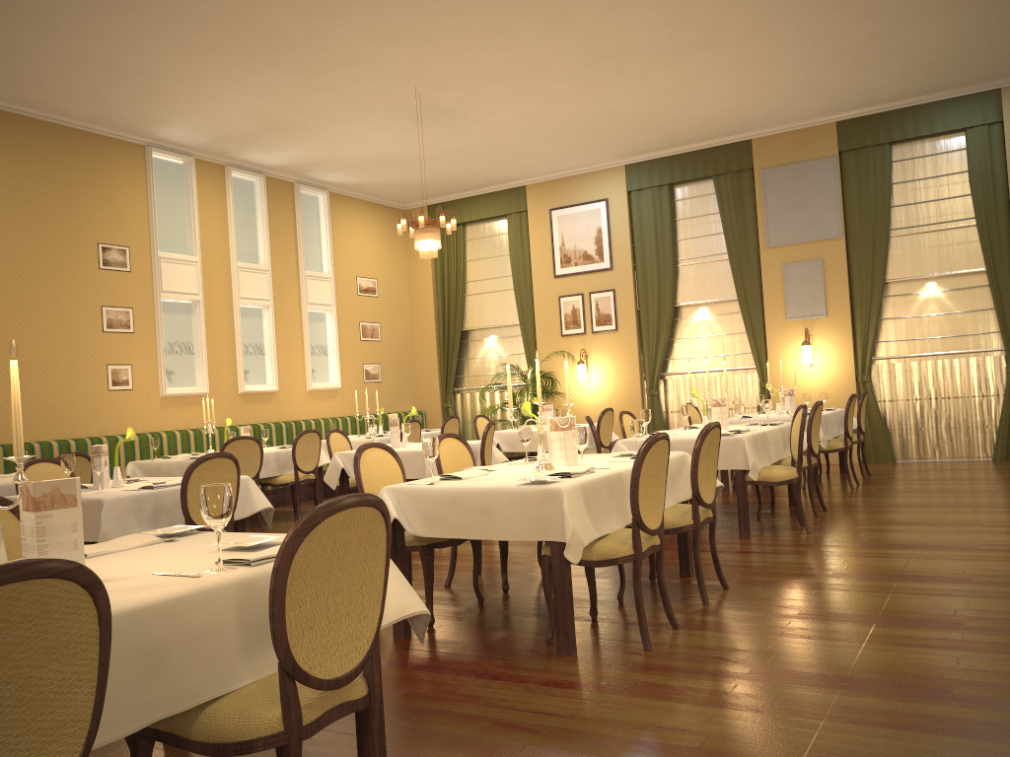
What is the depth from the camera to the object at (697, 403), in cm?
749.4
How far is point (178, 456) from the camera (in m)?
9.099
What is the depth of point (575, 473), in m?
4.296
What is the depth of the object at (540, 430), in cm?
491.0
